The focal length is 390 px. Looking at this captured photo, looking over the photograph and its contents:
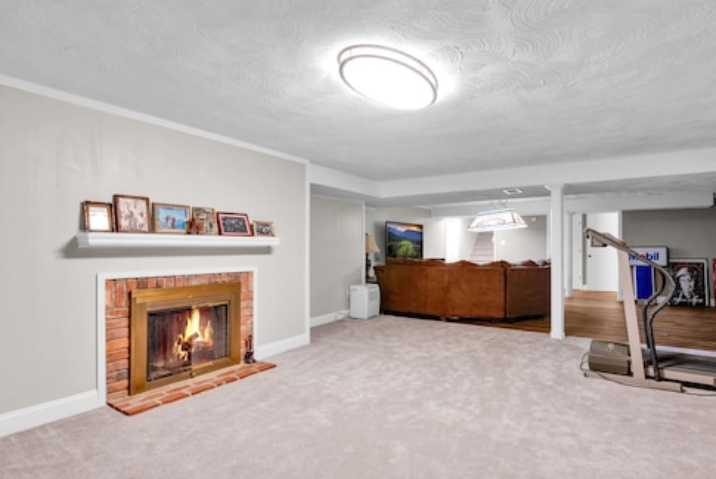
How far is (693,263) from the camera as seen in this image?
7727mm

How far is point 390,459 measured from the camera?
84.7 inches

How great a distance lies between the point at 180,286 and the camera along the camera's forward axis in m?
3.55

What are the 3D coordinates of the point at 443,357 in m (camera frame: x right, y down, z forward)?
(0.95, 1.28, 4.19)

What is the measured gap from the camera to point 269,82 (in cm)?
254

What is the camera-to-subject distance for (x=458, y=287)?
20.7 feet

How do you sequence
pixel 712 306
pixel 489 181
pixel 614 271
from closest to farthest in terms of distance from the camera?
pixel 489 181 < pixel 712 306 < pixel 614 271

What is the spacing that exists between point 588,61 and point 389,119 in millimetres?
1523

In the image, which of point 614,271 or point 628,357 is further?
point 614,271

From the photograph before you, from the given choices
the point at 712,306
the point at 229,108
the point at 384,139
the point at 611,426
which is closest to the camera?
the point at 611,426

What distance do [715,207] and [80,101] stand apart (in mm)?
10606

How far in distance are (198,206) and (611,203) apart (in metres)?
8.14

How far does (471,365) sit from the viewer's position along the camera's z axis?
385cm

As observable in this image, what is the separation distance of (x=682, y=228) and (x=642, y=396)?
7110 mm

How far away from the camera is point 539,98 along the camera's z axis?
2712mm

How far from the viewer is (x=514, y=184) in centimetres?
516

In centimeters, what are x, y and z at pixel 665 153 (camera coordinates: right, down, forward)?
(350, -98, 421)

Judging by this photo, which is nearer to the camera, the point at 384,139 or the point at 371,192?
the point at 384,139

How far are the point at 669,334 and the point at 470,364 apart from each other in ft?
10.9

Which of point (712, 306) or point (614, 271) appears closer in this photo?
point (712, 306)

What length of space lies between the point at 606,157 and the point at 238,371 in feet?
15.4

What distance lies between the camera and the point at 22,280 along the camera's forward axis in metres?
2.70

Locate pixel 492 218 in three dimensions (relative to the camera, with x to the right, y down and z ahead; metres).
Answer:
(3.03, -0.48, 8.55)
